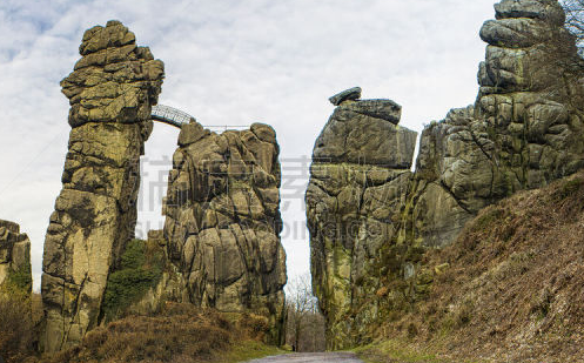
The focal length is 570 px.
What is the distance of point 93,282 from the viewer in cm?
4518

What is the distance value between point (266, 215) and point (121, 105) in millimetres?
15663

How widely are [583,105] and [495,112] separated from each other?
18.9ft

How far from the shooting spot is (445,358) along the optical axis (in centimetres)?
1500

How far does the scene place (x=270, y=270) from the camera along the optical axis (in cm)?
4715

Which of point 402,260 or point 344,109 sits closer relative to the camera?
point 402,260

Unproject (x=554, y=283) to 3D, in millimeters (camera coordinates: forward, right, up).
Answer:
(14135, 6332, -2483)

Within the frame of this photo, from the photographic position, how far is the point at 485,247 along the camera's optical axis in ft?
81.4

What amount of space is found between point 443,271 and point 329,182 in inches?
757

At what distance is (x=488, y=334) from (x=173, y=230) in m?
36.7

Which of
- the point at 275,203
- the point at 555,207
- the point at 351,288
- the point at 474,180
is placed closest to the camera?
the point at 555,207

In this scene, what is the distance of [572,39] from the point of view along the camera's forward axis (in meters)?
22.7

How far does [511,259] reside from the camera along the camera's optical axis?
67.2 ft

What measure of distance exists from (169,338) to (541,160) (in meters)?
23.3

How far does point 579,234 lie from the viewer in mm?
17672

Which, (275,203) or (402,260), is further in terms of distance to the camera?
(275,203)

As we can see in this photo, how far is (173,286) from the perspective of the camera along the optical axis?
46.3m

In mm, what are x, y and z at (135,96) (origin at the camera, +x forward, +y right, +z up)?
(49347, -13528, 7304)

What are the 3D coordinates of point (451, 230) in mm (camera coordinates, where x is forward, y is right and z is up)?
(34312, 9409, -2929)

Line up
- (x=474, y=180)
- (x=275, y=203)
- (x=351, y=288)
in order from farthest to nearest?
(x=275, y=203) > (x=351, y=288) > (x=474, y=180)

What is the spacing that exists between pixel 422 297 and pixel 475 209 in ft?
33.2

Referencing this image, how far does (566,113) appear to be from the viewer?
34.1 meters

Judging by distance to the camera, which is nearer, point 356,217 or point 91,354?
point 91,354
